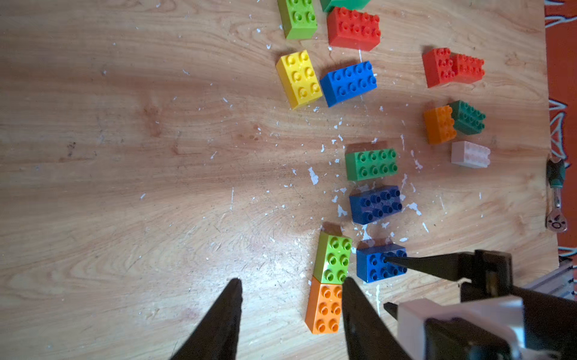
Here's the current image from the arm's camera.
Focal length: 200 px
Operator: Can I get the width of the green brick at 333,251? Tell me briefly.
Robot: Somewhere near 1.5 in.
Operator: Find the depth of the orange brick at 325,298. Tell me briefly.
Robot: 8.6 in.
Operator: Along the viewing direction, how far away is the green brick at 333,251? Tell me briefly.
Robot: Approximately 8.8 in.
